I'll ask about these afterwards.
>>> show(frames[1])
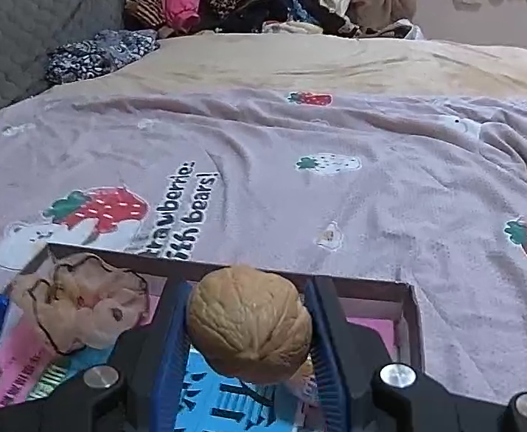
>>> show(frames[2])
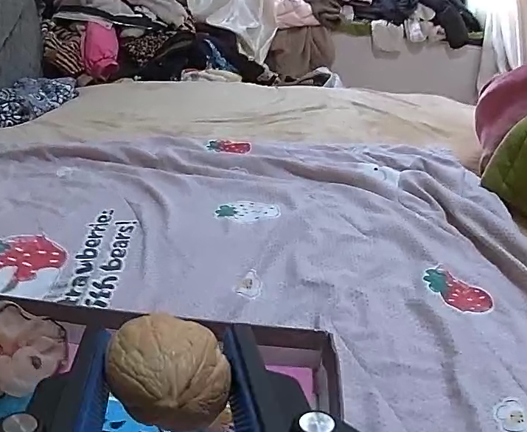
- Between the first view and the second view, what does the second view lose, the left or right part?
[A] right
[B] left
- B
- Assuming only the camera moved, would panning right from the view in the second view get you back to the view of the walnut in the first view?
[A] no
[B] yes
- A
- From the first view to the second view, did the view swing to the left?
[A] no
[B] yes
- A
